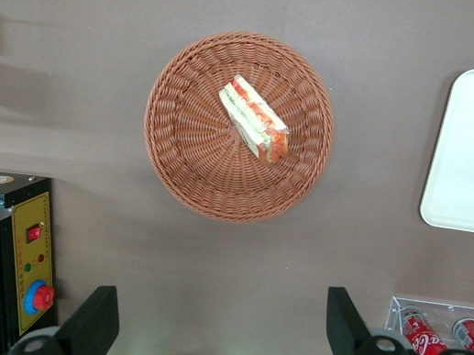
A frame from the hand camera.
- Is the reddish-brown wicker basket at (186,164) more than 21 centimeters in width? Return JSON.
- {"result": true}
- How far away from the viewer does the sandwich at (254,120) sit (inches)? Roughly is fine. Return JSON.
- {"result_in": 19}
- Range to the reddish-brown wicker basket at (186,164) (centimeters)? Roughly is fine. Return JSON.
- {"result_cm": 61}
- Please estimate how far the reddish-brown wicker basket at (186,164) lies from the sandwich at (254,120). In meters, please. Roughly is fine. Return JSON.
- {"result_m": 0.17}
